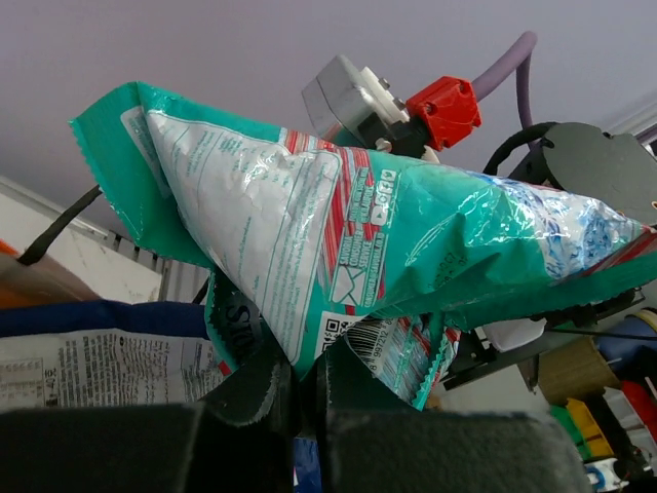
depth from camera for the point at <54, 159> About 0.480 metres
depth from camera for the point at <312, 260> About 0.096 metres
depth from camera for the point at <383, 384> About 0.080 metres
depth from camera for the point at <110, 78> About 0.436 metres
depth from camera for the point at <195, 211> About 0.100 metres
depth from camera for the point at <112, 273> About 0.501 metres
